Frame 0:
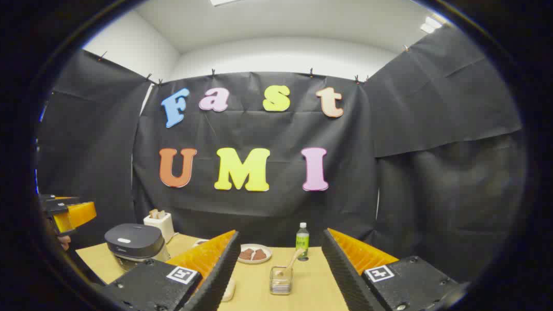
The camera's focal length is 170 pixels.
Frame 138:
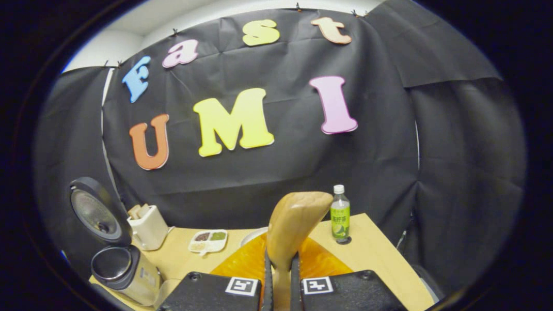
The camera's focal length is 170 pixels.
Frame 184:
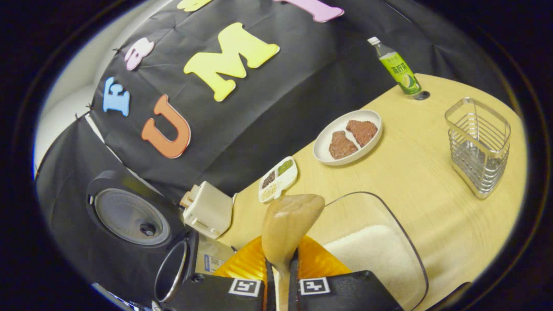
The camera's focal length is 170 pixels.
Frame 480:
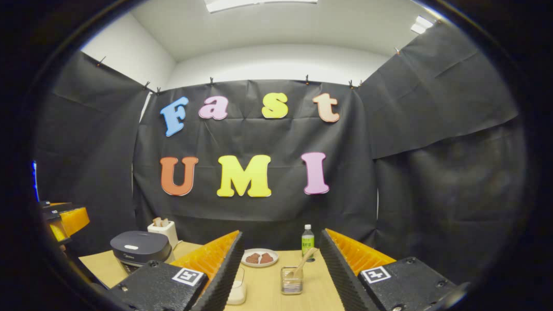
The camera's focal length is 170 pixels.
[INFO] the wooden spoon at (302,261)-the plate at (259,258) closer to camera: The wooden spoon
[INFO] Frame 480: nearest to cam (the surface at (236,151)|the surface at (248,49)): The surface at (236,151)
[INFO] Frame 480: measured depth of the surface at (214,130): 116.2 cm
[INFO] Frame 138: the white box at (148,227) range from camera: 46.7 cm
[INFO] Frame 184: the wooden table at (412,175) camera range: 21.3 cm
